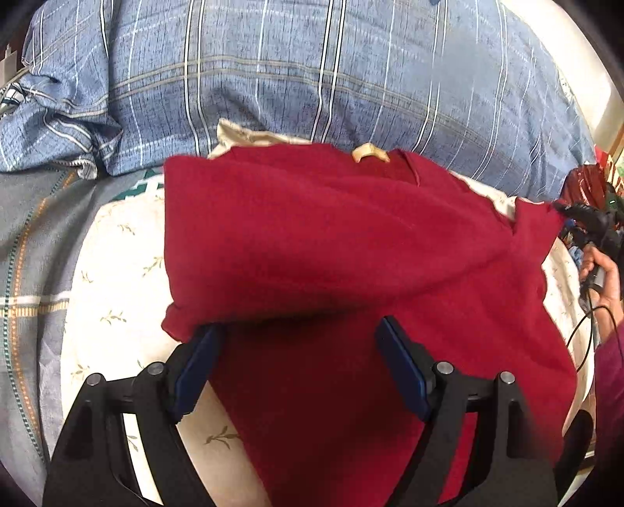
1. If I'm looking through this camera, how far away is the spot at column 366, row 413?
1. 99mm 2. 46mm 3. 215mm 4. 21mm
1
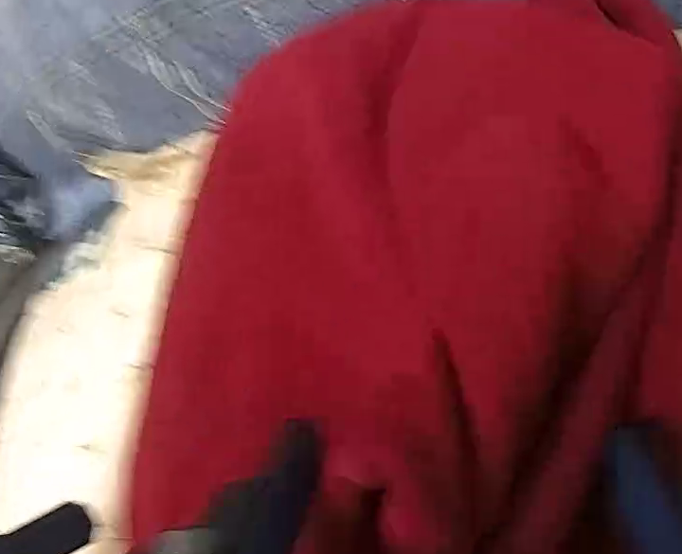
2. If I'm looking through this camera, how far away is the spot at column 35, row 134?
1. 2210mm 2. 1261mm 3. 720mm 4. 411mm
4
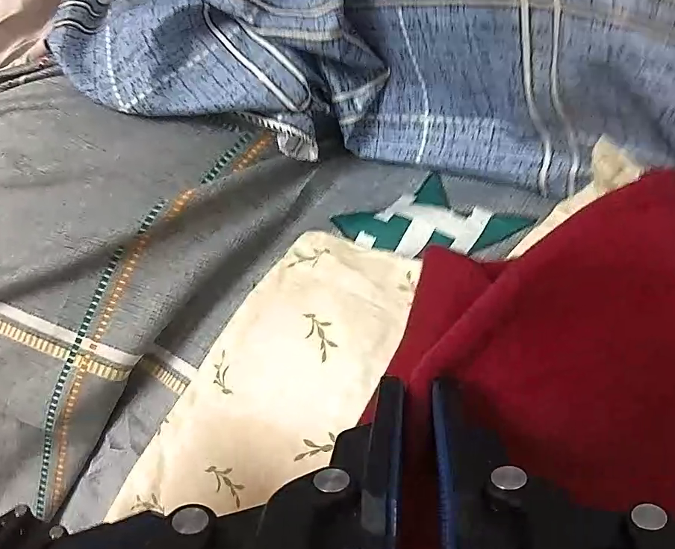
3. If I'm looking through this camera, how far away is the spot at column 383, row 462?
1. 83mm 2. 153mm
1
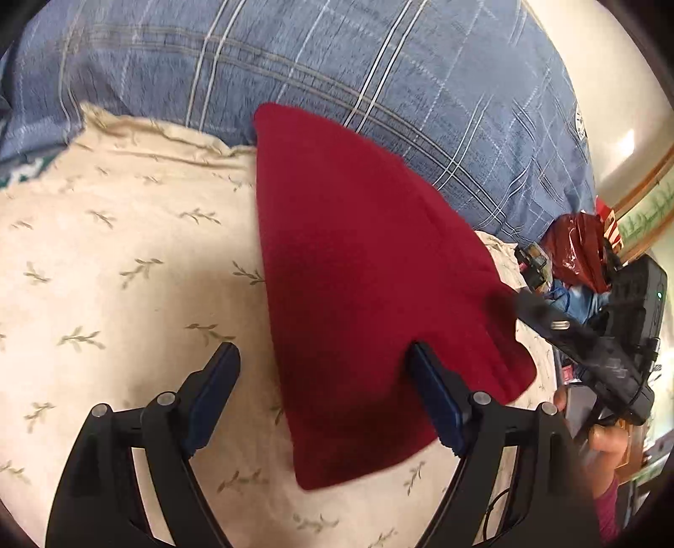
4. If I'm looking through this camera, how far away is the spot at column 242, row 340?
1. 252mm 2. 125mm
2
